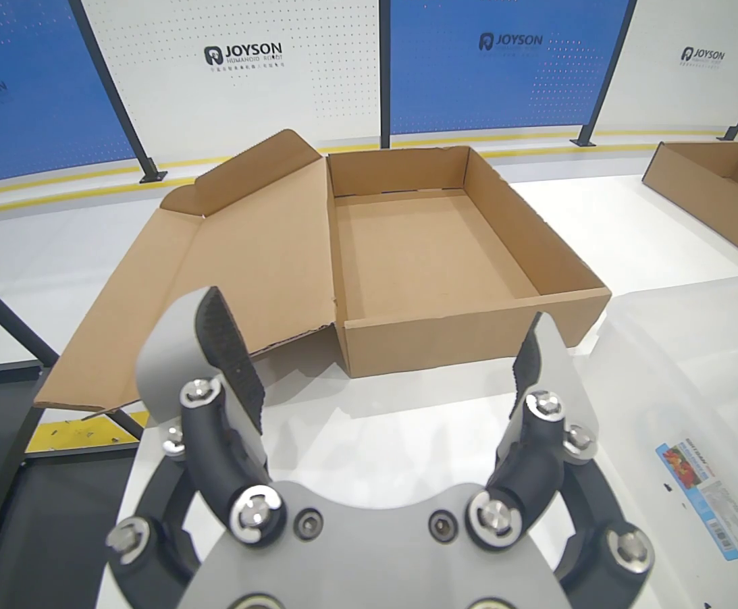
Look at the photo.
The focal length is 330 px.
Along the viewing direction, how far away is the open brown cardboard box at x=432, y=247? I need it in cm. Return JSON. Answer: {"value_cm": 40.1}
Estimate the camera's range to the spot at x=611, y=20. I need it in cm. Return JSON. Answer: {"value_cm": 161.4}
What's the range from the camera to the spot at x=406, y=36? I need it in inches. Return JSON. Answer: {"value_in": 57.8}
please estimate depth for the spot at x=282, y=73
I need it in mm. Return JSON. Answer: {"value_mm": 1455}
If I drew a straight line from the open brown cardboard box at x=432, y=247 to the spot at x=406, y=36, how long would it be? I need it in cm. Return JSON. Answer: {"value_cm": 161.3}
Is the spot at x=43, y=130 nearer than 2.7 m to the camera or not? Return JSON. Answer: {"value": true}
